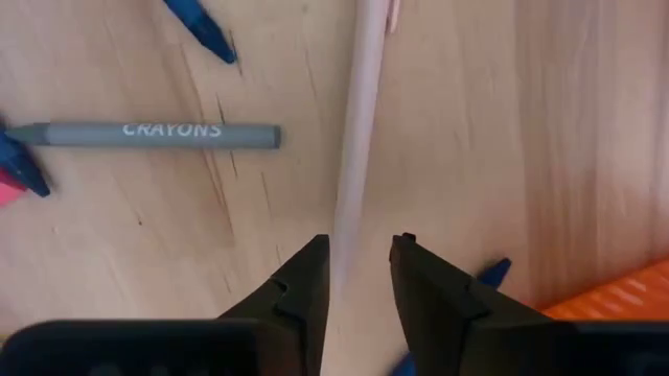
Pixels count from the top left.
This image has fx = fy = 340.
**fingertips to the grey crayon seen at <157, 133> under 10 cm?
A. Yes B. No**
A. Yes

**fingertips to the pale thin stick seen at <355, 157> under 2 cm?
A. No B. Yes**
A. No

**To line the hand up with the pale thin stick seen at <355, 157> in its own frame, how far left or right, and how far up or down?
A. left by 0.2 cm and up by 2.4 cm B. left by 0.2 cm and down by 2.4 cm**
A. left by 0.2 cm and up by 2.4 cm

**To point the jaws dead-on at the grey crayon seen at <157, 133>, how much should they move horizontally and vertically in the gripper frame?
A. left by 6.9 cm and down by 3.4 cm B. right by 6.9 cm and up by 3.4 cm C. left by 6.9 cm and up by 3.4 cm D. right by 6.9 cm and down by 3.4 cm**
C. left by 6.9 cm and up by 3.4 cm

